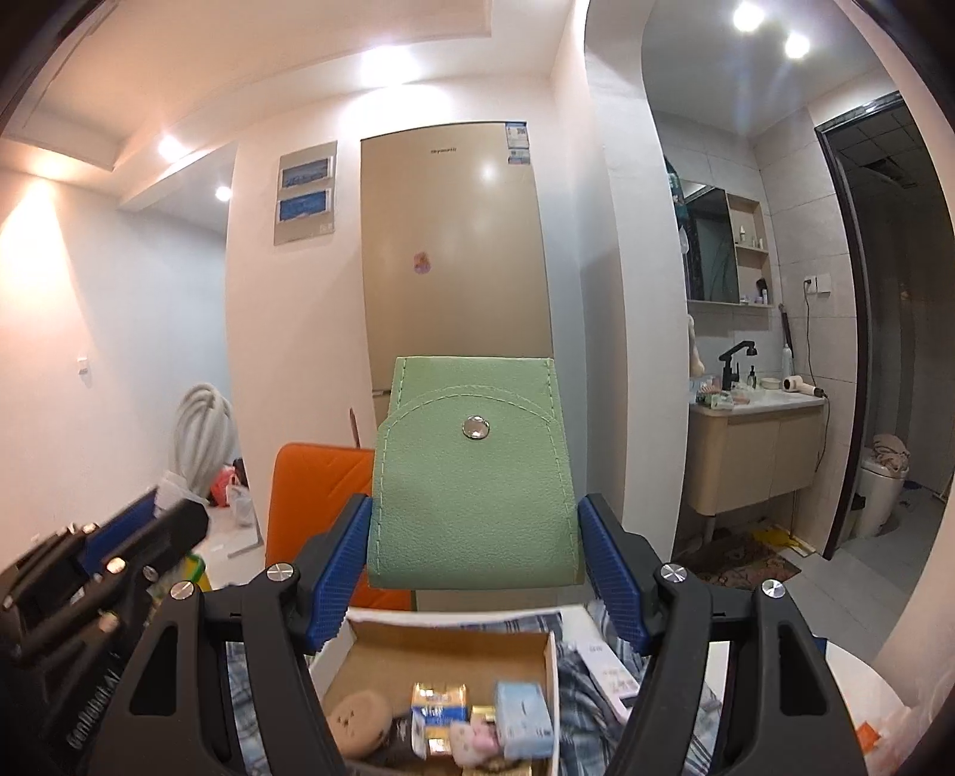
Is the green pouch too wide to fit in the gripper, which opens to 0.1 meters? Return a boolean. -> false
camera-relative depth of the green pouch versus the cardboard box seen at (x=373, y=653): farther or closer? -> closer
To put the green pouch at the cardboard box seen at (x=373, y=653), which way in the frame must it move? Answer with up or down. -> down
